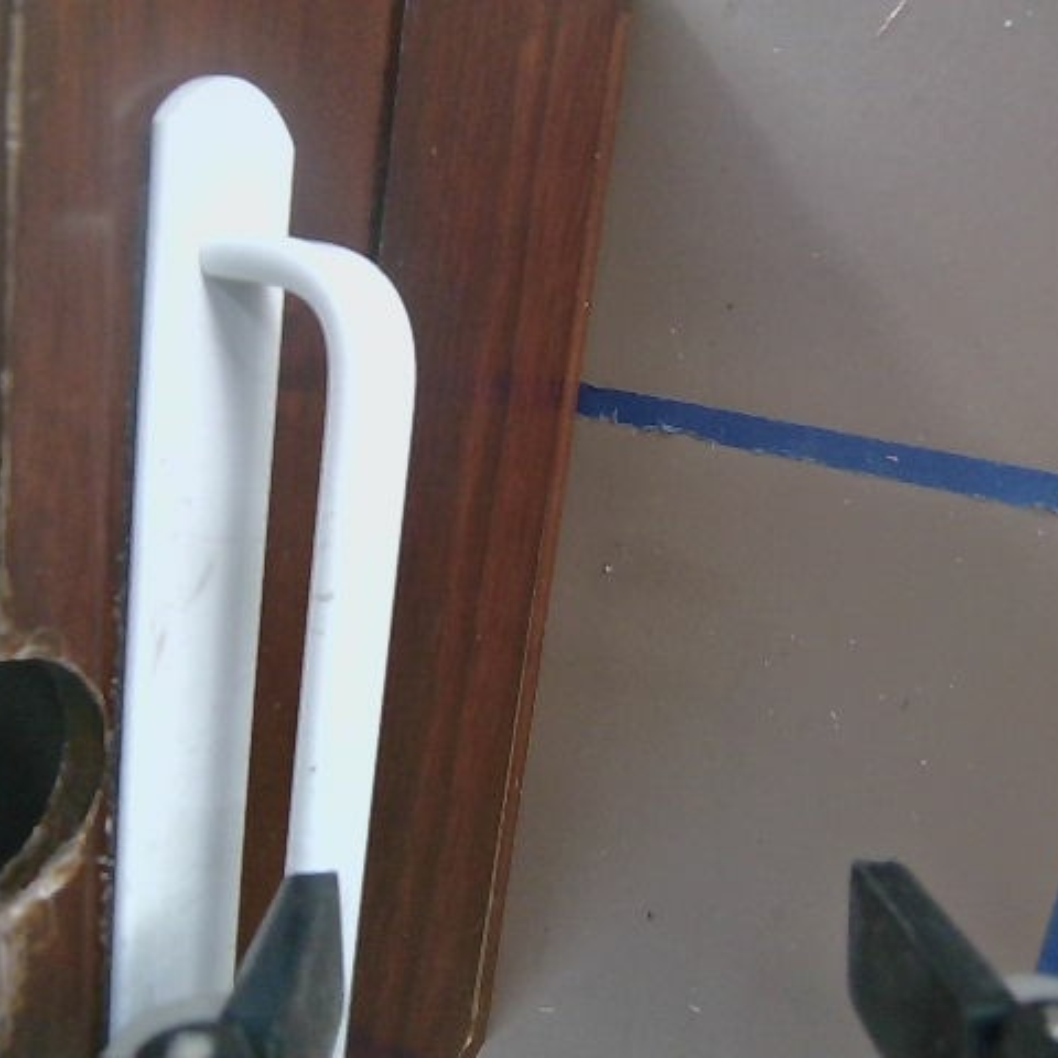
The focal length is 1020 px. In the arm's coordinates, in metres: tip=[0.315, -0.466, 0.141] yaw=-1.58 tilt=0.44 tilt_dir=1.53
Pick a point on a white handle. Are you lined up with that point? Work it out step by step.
White handle: at (223, 254)
Going straight down, the gripper lands at: (776, 690)
Gap right in the picture ≈ -0.044 m
Gap up in the picture ≈ 0.100 m
Picture right, in the arm's axes = (cos(yaw), sin(yaw)) = (cos(-1.58), sin(-1.58)) = (-0.009, -1.000)
Picture up, in the arm's axes = (-sin(yaw), cos(yaw)) = (1.000, -0.009)
Move = gap right × picture right + gap up × picture up = -0.044 × (-0.009, -1.000) + 0.100 × (1.000, -0.009) = (0.100, 0.043) m
Goal = tip + move = (0.315, -0.466) + (0.100, 0.043) = (0.415, -0.423) m
Distance to move = √(0.100² + 0.043²) = 0.109 m
Lined up (within 0.02 m)? 0.109 ≥ 0.02, so no
